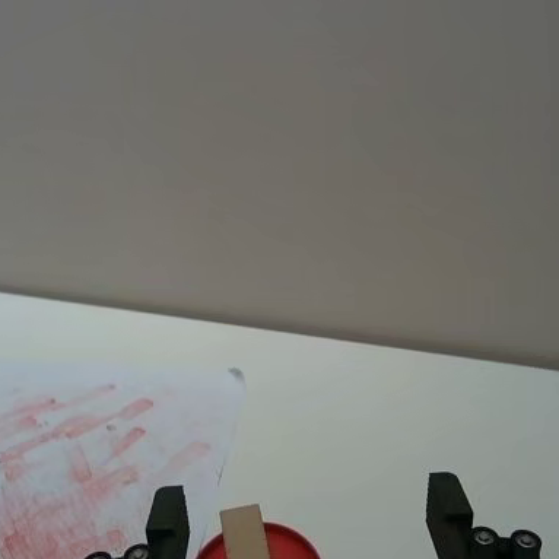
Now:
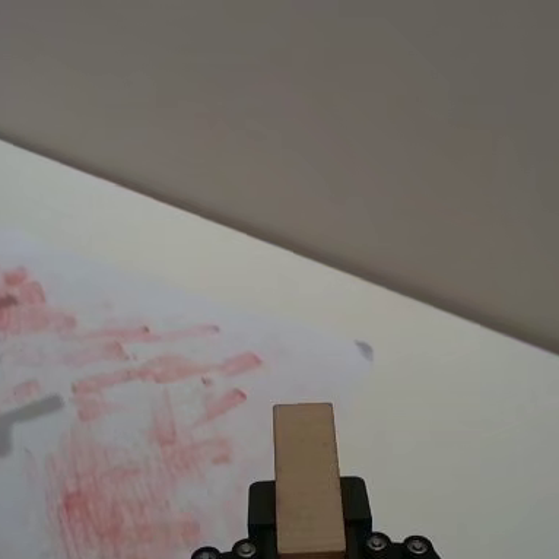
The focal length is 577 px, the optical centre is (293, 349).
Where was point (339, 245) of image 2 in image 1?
[202, 304]
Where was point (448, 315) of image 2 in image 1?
[296, 335]
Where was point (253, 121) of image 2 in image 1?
[109, 222]
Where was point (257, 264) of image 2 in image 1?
[137, 332]
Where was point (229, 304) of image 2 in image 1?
[119, 366]
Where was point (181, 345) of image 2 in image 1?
[84, 405]
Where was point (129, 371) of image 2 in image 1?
[43, 434]
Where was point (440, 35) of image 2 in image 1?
[227, 133]
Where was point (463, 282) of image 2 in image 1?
[302, 308]
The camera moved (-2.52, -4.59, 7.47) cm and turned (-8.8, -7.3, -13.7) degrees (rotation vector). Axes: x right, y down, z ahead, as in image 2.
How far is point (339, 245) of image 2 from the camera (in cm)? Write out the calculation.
In image 1: (202, 304)
Lens distortion: small
Without the rotation = (202, 304) rotated by (8.8, 7.3, 13.7) degrees = (298, 203)
Disparity in y = 203 - 245 = -42 px
Pixels from centre = 203 - 349 = -146 px
Depth = (focal length * move down - pixels from centre * move ahead) / disparity = (577 * (-4.59) - (-146) * 7.47) / (-42) = (-2648.43 - (-1090.62)) / (-42) = -1557.81 / (-42) = 37.1 cm
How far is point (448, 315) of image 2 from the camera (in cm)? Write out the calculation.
In image 1: (296, 335)
Lens distortion: small
Without the rotation = (296, 335) rotated by (8.8, 7.3, 13.7) degrees = (384, 256)
Disparity in x = 384 - 448 = -64 px
Pixels from centre = 384 - 293 = 91 px
Depth = (focal length * move right - pixels from centre * move ahead) / disparity = (577 * (-2.52) - 91 * 7.47) / (-64) = (-1454.04 - 679.77) / (-64) = -2133.81 / (-64) = 33.3 cm
